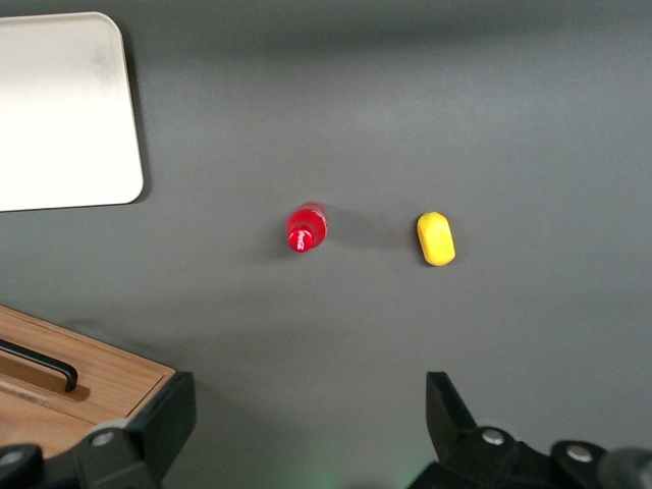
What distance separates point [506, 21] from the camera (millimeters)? Maybe 564mm.
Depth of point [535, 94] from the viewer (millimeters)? It's roughly 581mm from the lens.
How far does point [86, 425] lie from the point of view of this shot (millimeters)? I'd estimate 510mm.
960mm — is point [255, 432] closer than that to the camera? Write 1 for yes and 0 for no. 1
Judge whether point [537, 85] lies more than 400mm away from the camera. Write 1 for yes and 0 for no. 1
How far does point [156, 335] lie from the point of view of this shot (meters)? Maybe 0.641m.
